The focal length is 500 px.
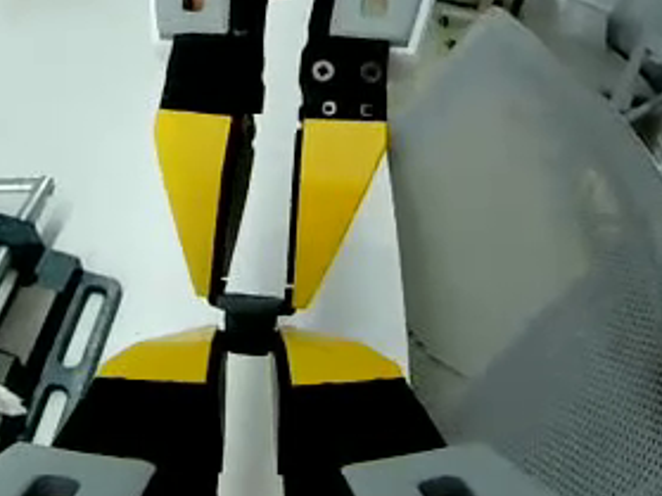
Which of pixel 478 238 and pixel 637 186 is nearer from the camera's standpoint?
pixel 637 186

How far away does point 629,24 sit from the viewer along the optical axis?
1.780 metres

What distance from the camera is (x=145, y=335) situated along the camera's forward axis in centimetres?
29.0

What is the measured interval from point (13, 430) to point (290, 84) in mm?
425

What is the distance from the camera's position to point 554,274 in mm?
302

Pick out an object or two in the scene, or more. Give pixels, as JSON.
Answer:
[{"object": "grey mesh chair", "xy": [530, 278]}]

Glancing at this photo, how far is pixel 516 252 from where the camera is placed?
33.1 cm

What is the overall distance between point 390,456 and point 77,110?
0.435m

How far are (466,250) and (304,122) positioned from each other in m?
0.268

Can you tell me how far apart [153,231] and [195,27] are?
243 millimetres

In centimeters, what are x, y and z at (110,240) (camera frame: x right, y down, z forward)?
(-15.2, 0.0, 32.7)

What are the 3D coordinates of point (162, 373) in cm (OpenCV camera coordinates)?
(-3.1, 2.6, 9.2)

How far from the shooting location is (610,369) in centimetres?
23.7

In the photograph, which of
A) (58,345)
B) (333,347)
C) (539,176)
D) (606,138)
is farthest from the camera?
(539,176)

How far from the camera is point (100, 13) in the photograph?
20.77 inches

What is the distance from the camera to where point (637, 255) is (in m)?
0.257

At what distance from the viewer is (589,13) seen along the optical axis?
1.878m

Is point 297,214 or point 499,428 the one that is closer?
point 297,214
